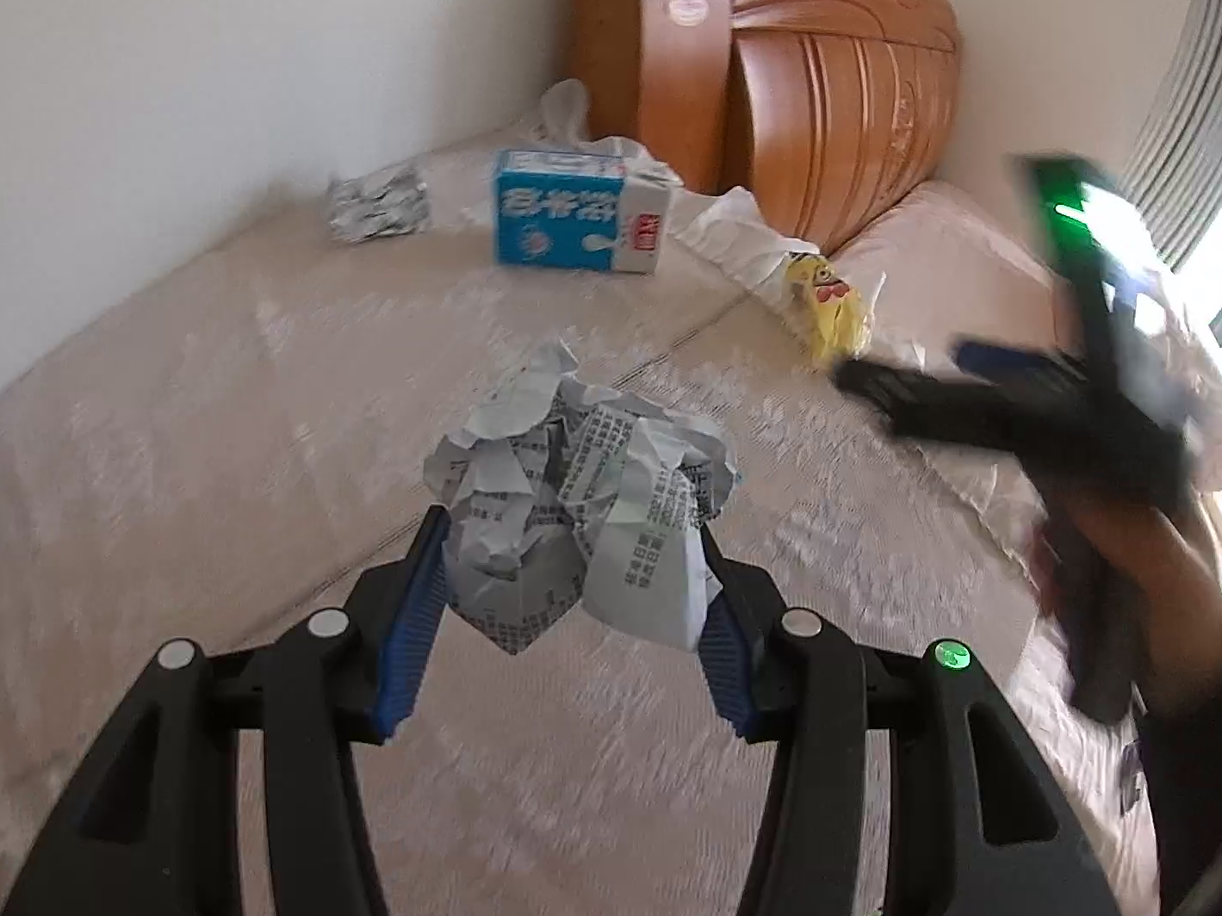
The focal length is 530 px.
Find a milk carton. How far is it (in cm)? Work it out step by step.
Pixel: (563, 208)
Edge pixels: (495, 203), (663, 217)
Size in the image = sqrt((663 - 495)^2 + (217 - 203)^2) = 169 px
Real size: about 10.0 cm
Depth = focal length * real size / size in the image = 530 * 10.0 / 169 = 31.4 cm
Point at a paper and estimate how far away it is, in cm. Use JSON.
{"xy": [573, 488], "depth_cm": 8.7}
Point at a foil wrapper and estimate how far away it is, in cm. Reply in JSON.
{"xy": [381, 204], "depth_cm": 36.9}
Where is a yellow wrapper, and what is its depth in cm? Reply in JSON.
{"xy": [836, 309], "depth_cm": 28.8}
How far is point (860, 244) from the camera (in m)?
0.927
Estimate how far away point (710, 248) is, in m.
0.354
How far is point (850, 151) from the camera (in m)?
0.642
